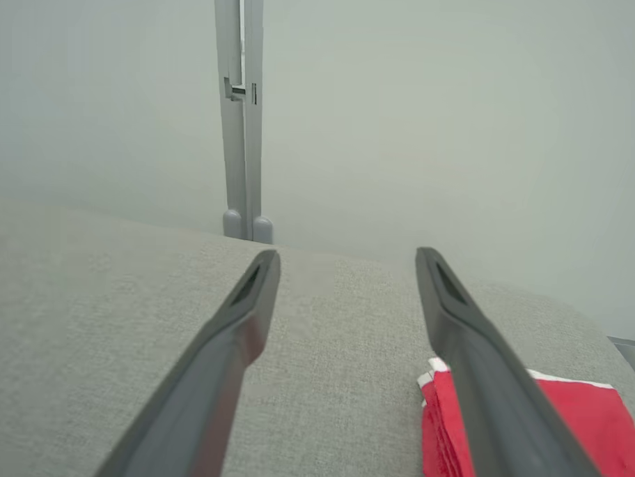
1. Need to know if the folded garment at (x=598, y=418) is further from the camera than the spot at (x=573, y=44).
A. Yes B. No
B
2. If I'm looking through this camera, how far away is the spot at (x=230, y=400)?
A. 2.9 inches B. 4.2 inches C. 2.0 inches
A
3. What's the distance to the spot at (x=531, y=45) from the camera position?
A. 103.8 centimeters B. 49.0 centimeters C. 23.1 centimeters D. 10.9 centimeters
B
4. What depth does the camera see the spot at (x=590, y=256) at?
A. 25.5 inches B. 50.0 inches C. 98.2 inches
A
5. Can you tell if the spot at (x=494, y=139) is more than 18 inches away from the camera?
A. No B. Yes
B
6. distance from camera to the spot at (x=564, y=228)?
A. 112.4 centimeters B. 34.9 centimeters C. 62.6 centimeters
C
